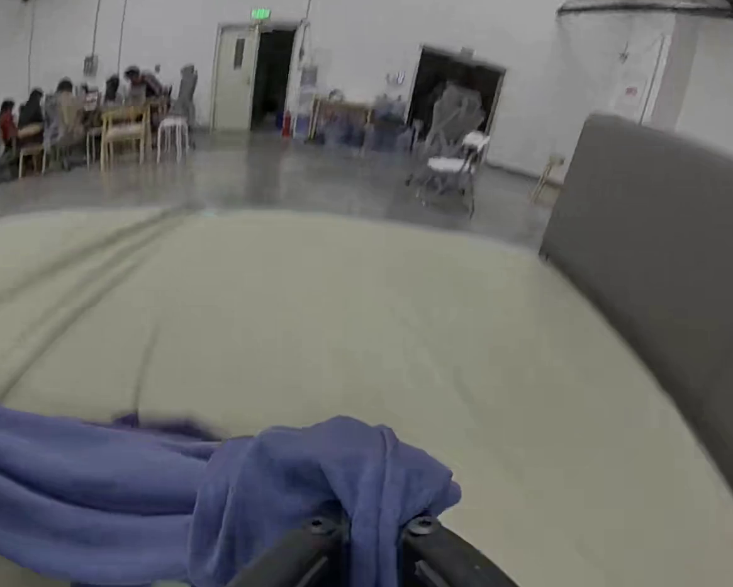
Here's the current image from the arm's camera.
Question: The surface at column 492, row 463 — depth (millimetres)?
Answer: 377 mm.

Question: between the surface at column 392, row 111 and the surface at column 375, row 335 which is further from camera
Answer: The surface at column 392, row 111.

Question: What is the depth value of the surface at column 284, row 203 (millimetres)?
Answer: 2735 mm.

